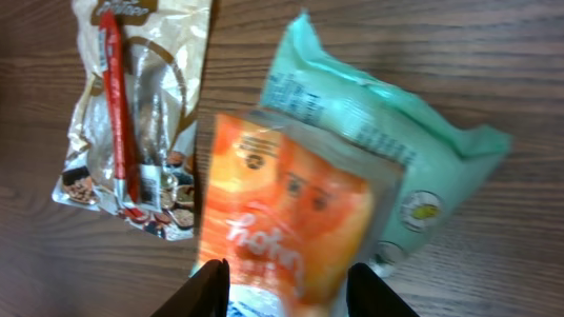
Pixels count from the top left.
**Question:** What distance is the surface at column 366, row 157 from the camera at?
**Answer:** 9.4 cm

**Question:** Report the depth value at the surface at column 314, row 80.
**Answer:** 10.6 cm

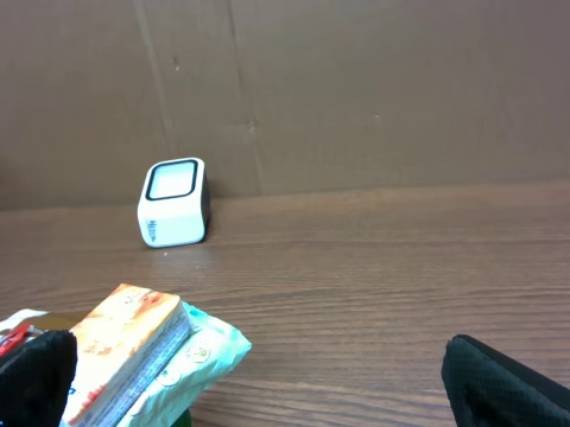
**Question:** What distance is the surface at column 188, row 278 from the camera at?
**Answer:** 45.4 cm

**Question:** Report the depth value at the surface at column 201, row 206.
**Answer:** 51.9 cm

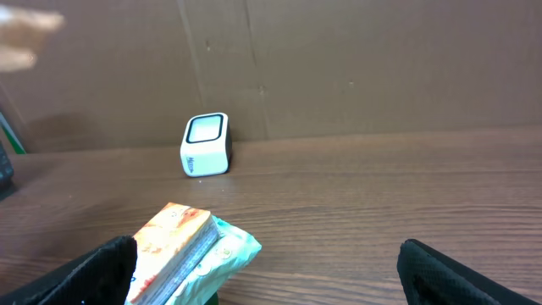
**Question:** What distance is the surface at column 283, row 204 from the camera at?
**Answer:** 41.8 cm

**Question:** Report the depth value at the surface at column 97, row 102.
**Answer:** 72.3 cm

